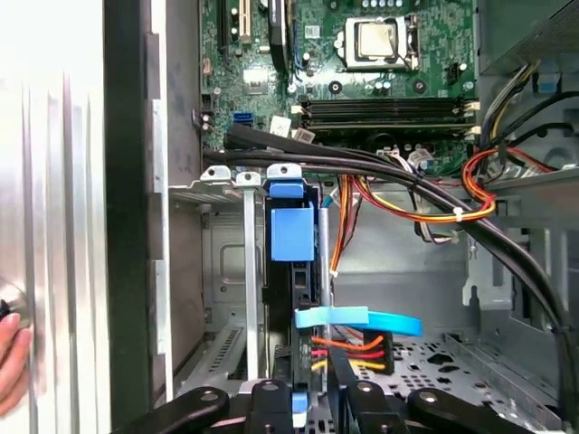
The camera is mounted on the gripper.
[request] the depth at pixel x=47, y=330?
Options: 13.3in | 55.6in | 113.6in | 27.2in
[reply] 13.3in
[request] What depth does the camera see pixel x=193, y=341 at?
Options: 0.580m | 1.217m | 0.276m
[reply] 0.276m
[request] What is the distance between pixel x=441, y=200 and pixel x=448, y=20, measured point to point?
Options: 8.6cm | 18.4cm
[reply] 18.4cm
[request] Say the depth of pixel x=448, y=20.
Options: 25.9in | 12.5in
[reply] 12.5in
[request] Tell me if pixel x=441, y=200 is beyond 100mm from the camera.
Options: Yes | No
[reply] Yes
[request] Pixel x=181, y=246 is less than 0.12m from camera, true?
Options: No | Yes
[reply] No
